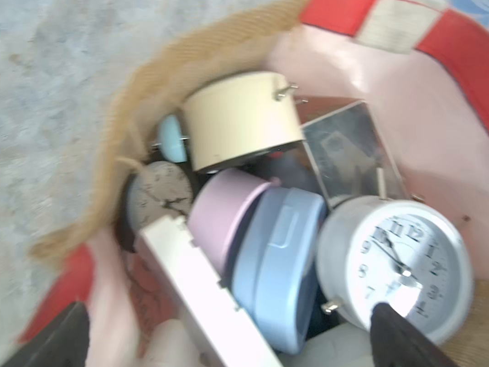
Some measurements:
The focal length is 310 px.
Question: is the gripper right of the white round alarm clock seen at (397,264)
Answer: No

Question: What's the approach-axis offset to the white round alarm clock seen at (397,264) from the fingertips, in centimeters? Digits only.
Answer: 7.8

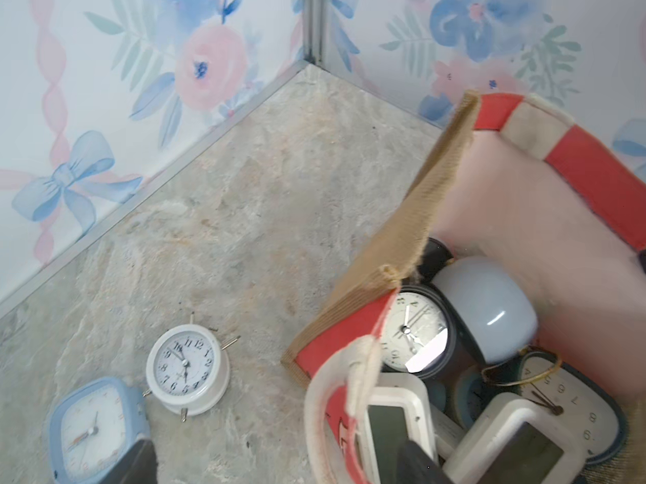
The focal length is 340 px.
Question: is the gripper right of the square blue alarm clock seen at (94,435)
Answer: Yes

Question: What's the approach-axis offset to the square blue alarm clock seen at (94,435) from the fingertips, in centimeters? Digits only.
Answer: 17.6

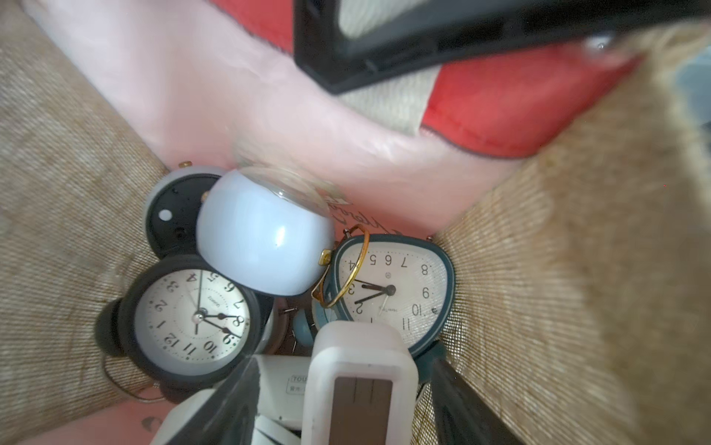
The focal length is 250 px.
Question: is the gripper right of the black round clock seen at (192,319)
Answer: Yes

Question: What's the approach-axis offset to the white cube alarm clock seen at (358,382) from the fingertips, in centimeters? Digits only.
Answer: 1.1

